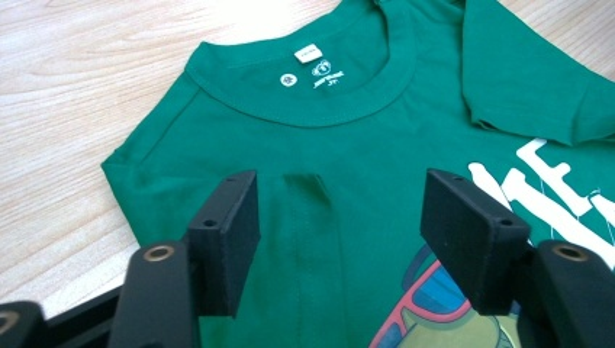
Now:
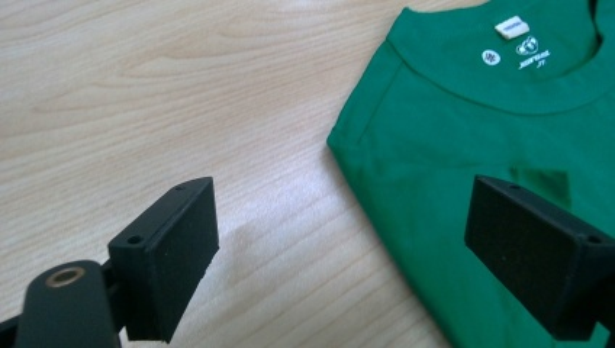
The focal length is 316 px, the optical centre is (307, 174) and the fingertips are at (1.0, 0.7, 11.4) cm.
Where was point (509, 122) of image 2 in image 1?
[295, 135]
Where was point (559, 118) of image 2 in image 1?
[342, 128]
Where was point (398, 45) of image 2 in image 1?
[194, 74]
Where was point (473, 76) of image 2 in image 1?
[267, 96]
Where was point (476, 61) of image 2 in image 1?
[274, 84]
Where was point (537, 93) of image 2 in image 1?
[324, 108]
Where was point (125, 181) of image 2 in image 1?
out of view
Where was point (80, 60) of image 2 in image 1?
out of view
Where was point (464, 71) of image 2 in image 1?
[260, 93]
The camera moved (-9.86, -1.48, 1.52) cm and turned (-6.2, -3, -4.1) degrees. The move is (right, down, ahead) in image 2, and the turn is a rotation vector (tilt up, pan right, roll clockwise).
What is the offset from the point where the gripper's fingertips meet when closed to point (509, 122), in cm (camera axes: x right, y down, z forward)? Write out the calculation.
In image 1: (295, 135)
Lens distortion: small
With the camera's turn undone = (295, 135) rotated by (6.2, 3, 4.1) degrees = (316, 100)
Shift in x = 316 − 509 = -193 px
Pixels from centre = 316 − 307 = 9 px
Depth = (focal length × move right − pixels from centre × move ahead) ÷ shift = (316 × (-9.86) − 9 × 1.52) ÷ (-193) = (-3115.76 − 13.68) ÷ (-193) = -3129.44 ÷ (-193) = 16.2 cm
Right of the camera = (x − centre x) × depth ÷ focal length = (509 − 307) × 16.2 ÷ 316 = 10.4 cm
Down from the camera = (y − centre y) × depth ÷ focal length = (122 − 174) × 16.2 ÷ 316 = -2.7 cm
Offset = (right, down, depth) − fingertips = (10.4, -2.7, 16.2) − (1.0, 0.7, 11.4) = (9.4, -3.4, 4.8) cm
Is that point where the fingertips would close? no
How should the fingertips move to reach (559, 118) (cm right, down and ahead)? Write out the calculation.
In image 1: (342, 128)
Lens distortion: small
With the camera's turn undone = (342, 128) rotated by (6.2, 3, 4.1) degrees = (364, 95)
Shift in x = 364 − 559 = -195 px
Pixels from centre = 364 − 307 = 57 px
Depth = (focal length × move right − pixels from centre × move ahead) ÷ shift = (316 × (-9.86) − 57 × 1.52) ÷ (-195) = (-3115.76 − 86.64) ÷ (-195) = -3202.4 ÷ (-195) = 16.4 cm
Right of the camera ≈ 13.2 cm
Down from the camera ≈ -3.0 cm
Offset = (right, down, depth) − fingertips = (13.2, -3.0, 16.4) − (1.0, 0.7, 11.4) = (12.2, -3.7, 5.0) cm
Is that point where the fingertips would close? no
